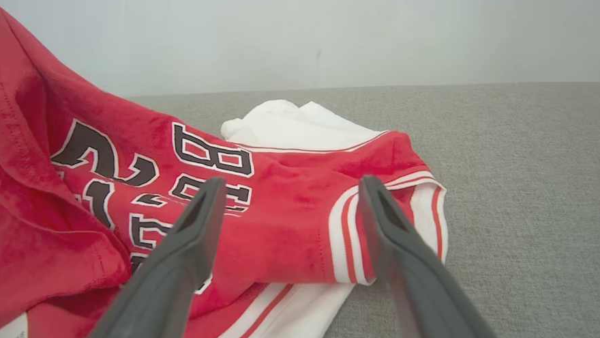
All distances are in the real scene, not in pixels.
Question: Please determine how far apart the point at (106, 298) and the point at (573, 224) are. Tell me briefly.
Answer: I get 29.0 centimeters.

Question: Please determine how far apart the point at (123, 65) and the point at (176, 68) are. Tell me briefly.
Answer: I get 12.0 centimeters.

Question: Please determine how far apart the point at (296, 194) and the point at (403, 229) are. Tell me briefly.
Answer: I get 14.6 centimeters.

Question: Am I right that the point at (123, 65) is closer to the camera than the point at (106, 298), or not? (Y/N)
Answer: N.

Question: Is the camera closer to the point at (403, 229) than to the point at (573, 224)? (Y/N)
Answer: Y.

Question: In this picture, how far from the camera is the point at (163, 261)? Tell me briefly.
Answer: Close to 7.7 centimeters.

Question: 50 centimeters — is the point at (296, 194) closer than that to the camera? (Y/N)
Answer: Y.

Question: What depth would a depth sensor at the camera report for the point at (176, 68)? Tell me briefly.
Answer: The depth is 64.7 centimeters.

